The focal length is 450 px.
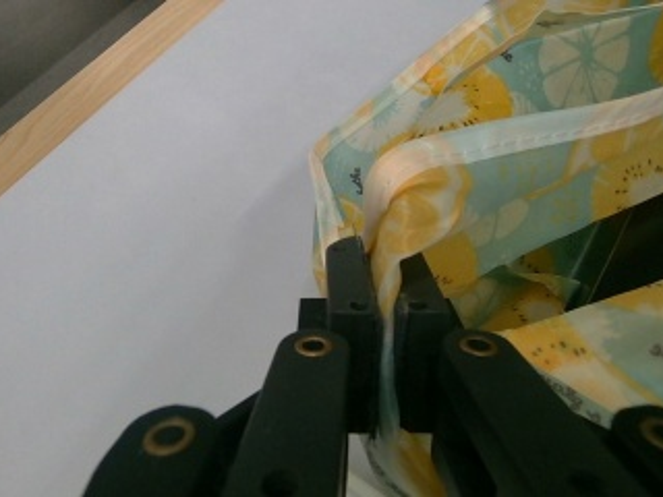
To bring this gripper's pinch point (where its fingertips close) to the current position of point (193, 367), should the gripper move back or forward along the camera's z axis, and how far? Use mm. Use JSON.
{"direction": "forward", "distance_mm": 104}

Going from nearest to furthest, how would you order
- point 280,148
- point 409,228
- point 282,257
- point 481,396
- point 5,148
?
point 481,396 → point 409,228 → point 282,257 → point 280,148 → point 5,148

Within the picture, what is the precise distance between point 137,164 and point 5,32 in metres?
1.648

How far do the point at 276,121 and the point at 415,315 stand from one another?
0.765ft

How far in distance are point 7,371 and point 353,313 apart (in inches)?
9.21

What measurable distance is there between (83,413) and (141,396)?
0.030 m

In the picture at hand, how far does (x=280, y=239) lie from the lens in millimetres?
245

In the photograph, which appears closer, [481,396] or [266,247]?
[481,396]

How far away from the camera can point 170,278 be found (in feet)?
0.795

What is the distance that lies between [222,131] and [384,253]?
21.9 cm

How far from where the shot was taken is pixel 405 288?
85 millimetres

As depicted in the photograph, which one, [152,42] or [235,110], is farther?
[152,42]

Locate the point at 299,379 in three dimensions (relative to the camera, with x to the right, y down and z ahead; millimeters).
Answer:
(-5, 19, 64)

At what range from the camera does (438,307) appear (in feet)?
0.259

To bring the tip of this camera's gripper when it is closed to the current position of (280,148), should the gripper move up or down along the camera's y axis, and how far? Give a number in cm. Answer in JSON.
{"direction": "up", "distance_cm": 6.9}

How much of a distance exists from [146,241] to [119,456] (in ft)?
0.719

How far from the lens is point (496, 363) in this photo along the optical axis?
67 mm

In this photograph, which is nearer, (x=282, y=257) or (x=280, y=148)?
(x=282, y=257)

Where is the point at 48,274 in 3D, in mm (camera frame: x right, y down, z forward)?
(-162, 15, 254)

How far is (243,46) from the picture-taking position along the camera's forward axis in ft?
1.064

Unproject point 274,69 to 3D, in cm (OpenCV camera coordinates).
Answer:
(-3.9, -12.4, 30.9)

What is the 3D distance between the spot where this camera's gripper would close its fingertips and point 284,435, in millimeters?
63

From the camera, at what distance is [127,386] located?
0.713ft

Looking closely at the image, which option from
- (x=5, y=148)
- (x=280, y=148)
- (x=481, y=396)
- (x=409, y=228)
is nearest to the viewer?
(x=481, y=396)

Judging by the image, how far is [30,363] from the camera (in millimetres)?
229

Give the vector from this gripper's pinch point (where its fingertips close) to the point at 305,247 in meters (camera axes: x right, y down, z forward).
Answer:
(-0.021, -0.008, 0.127)

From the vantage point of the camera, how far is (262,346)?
0.715 ft
